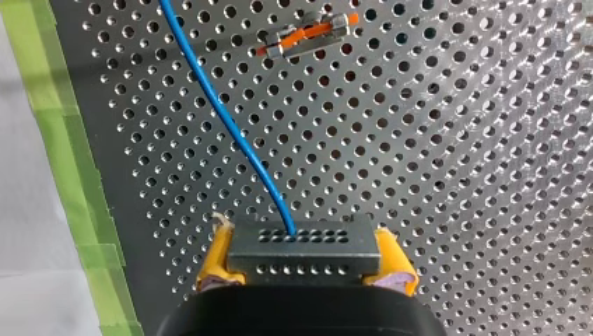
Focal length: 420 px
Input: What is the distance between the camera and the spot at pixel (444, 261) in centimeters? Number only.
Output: 36.0
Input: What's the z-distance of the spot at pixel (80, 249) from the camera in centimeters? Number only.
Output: 38.8
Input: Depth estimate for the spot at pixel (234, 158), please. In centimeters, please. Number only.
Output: 34.7
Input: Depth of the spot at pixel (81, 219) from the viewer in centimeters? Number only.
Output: 37.6
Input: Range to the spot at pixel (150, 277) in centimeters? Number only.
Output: 39.6
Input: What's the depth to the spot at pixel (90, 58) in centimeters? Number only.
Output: 32.1
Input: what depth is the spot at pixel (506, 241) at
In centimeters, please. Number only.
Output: 34.9
